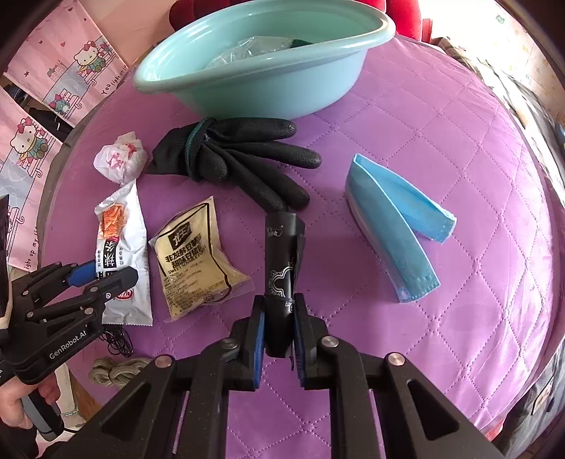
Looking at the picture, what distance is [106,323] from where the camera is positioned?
156 millimetres

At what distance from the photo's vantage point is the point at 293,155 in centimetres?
15.1

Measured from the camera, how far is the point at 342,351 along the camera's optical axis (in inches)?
2.89

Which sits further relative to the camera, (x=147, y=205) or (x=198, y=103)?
(x=147, y=205)

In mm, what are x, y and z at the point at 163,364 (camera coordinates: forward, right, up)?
(65, -43, -45)

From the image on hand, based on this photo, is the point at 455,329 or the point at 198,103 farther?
the point at 198,103

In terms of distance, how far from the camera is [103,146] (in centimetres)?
16.4

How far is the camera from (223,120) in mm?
163

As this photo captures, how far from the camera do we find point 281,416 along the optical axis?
0.13 m

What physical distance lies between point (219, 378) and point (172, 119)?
29.4 centimetres

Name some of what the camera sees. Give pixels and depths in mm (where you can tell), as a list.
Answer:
- black pouch (284, 258): 107 mm
- teal basin (247, 85): 118 mm
- blue face mask (392, 233): 114 mm
- rope (117, 369)

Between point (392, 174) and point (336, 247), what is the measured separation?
64mm

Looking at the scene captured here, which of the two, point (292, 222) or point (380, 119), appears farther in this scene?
point (380, 119)

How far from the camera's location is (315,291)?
0.15m

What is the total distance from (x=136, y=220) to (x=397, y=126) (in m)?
0.27

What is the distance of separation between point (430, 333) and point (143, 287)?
235 mm

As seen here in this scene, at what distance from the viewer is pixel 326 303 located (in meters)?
0.14

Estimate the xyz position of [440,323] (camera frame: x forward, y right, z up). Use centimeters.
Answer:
(11.8, 11.7, -5.7)
